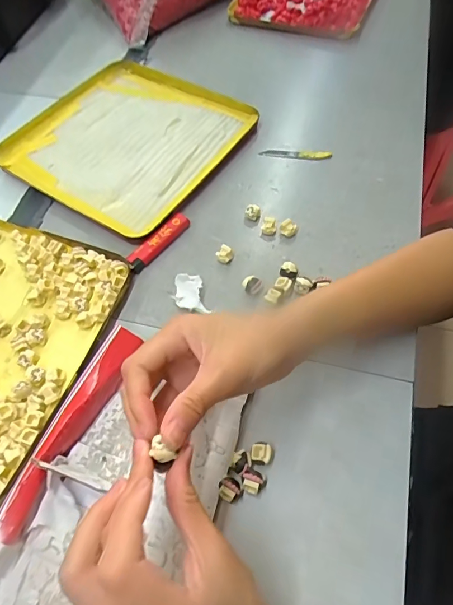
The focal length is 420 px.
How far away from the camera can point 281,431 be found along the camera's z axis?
32.4 cm

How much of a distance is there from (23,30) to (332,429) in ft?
2.358

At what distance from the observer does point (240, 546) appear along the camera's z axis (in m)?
0.282

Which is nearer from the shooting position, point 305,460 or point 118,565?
point 118,565

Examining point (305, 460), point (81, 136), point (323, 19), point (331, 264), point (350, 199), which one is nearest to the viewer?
point (305, 460)

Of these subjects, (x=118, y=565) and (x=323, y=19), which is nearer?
(x=118, y=565)

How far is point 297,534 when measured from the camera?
289 mm

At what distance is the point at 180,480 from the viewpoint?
22.6 centimetres

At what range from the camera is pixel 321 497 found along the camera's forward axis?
303 mm

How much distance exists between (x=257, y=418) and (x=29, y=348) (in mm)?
206

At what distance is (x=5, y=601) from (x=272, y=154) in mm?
467

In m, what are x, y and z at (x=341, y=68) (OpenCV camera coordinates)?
(0.159, -0.324, 0.578)

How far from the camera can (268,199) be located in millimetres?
449

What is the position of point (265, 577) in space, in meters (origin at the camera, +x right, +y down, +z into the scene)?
(0.026, 0.179, 0.272)

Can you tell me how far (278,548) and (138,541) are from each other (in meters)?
0.143

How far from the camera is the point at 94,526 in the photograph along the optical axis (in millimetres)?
202

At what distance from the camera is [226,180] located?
18.15 inches

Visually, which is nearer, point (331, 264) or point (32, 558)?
point (32, 558)

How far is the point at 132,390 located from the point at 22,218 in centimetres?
30.8

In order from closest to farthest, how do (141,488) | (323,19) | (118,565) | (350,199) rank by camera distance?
1. (118,565)
2. (141,488)
3. (350,199)
4. (323,19)

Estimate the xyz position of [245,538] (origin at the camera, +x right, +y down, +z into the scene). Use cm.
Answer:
(1.3, 16.1, 28.5)

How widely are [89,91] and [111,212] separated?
0.217 meters

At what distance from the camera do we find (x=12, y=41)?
632mm
